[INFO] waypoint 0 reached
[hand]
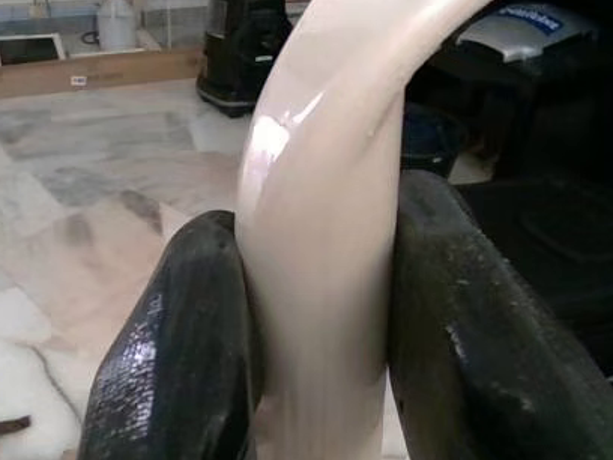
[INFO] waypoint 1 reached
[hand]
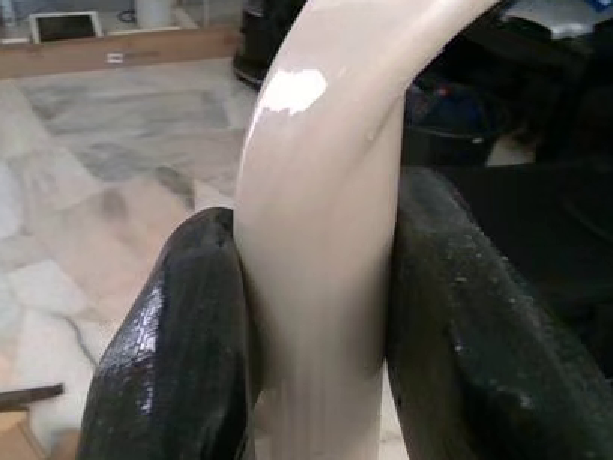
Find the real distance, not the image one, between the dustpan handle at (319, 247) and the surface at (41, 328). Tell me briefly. I get 106.8 centimetres.
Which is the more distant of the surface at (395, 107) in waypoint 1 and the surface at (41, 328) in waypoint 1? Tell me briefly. The surface at (41, 328) in waypoint 1 sits farther back.
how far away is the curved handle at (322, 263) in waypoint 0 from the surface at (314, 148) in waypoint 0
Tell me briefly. Somewhere around 1.4 centimetres.
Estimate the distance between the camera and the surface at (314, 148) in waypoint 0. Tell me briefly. Maybe 6.6 centimetres.
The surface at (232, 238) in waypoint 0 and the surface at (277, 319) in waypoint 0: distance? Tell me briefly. Approximately 1.2 centimetres.
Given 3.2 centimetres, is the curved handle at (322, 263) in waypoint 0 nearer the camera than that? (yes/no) No.
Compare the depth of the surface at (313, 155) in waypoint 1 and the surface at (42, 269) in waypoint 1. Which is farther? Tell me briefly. Probably the surface at (42, 269) in waypoint 1.
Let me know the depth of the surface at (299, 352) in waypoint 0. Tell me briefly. Roughly 8.0 centimetres.
